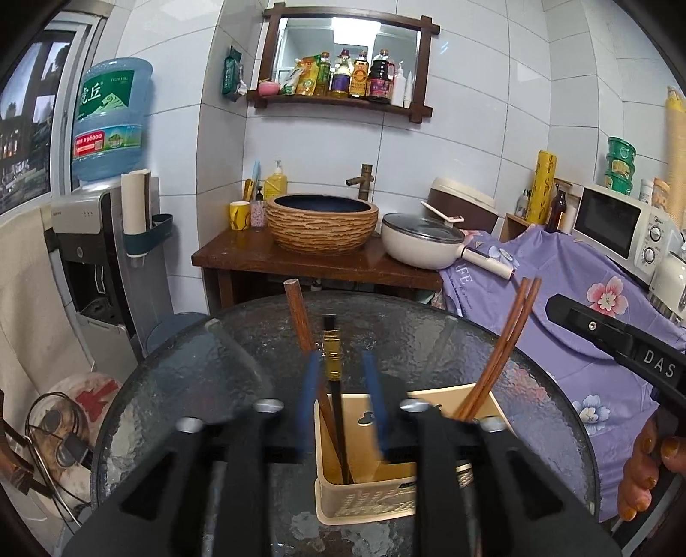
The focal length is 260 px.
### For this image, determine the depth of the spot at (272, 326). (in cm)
49.0 centimeters from the camera.

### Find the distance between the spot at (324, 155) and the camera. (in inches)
Roughly 40.2 inches from the viewpoint.

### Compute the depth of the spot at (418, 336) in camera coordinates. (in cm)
It's roughly 50.8 centimeters from the lens.

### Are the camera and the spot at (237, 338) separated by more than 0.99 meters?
No

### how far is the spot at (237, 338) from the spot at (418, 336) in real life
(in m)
That's roughly 0.347 meters.

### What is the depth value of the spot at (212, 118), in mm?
Looks like 669 millimeters.

